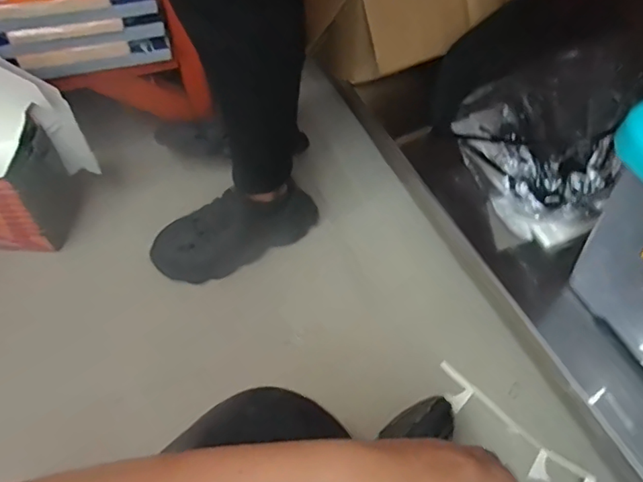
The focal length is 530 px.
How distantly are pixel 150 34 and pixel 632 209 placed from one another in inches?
29.02

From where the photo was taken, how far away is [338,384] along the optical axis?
2.779 ft

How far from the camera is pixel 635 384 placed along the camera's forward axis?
25.97 inches

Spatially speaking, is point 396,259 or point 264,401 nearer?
point 264,401

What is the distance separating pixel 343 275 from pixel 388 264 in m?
0.077

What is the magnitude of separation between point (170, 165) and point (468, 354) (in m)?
0.573

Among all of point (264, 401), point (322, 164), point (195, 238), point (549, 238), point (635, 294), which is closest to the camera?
point (264, 401)

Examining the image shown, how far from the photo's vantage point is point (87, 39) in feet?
2.602

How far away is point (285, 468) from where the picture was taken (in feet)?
1.326

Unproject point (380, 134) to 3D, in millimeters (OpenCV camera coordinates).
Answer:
(114, -206, 994)

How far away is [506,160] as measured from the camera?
0.770 m

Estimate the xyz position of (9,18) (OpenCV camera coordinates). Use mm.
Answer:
(-434, -311, 735)

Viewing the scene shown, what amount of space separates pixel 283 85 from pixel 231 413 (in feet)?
1.587

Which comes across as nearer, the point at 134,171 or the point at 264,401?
the point at 264,401

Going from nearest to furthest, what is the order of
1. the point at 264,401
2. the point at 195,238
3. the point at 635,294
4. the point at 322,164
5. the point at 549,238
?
the point at 264,401, the point at 635,294, the point at 549,238, the point at 195,238, the point at 322,164

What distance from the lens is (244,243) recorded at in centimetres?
85.4

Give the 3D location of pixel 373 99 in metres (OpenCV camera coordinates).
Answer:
(0.098, -0.265, 0.962)

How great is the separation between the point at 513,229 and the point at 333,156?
37.7 cm

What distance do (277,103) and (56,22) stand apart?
1.090ft

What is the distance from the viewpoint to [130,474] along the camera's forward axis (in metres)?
0.410

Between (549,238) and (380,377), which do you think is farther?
(380,377)

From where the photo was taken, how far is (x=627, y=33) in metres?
0.686

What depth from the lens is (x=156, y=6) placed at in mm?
788
